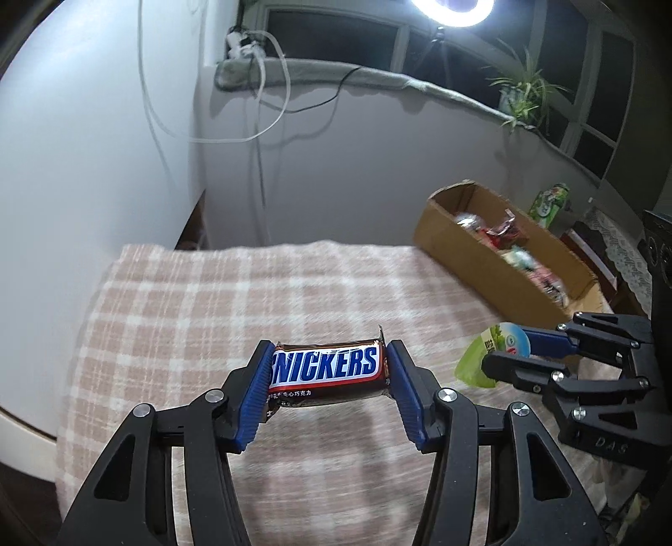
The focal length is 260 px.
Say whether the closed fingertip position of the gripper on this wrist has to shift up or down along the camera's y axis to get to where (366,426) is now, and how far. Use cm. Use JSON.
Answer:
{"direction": "down", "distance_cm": 6.3}

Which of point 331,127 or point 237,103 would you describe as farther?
point 331,127

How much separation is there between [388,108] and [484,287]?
46.9 centimetres

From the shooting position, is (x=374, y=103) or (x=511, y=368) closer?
(x=511, y=368)

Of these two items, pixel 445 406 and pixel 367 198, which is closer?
pixel 445 406

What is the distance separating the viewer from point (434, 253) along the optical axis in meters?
0.272

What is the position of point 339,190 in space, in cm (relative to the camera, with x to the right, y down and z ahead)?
(2.0, -22.6, 62.9)

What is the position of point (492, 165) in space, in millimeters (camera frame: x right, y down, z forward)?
(478, -336, 604)

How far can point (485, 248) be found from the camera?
211 millimetres

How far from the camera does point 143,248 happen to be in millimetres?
219

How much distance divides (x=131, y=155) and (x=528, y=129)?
0.942 metres

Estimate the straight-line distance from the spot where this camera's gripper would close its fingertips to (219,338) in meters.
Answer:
0.097

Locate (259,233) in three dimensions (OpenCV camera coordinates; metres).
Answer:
(-0.199, -0.126, 0.694)

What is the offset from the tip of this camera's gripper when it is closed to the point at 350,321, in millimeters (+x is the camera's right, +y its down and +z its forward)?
(16, -1, 76)

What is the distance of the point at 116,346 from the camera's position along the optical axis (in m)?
0.150

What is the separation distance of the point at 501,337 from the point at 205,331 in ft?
0.677

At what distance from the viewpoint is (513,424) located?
5.4 centimetres

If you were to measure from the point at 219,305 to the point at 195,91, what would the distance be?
492 mm

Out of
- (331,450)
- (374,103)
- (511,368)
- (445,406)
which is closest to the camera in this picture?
(445,406)

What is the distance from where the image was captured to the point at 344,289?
228mm

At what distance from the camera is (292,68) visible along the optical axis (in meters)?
0.393

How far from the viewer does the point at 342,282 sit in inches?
9.16

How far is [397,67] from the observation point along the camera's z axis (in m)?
0.503

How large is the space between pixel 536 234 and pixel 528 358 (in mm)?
283

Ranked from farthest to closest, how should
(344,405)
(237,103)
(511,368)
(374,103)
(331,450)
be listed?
(374,103) → (237,103) → (344,405) → (331,450) → (511,368)

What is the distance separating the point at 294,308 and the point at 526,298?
8.54 inches

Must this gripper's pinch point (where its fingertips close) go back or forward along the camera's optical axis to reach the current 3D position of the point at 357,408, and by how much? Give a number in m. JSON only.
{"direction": "forward", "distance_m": 0.029}
